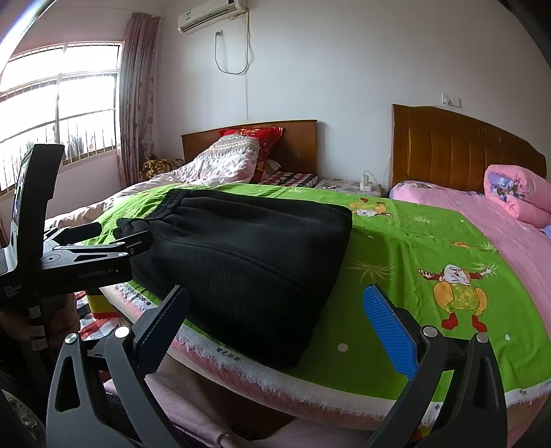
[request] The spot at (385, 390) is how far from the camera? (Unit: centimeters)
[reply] Looks like 12 cm.
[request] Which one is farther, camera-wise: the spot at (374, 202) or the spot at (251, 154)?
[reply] The spot at (251, 154) is farther.
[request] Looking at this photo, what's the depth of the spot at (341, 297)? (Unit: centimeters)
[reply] It's 22 cm away.
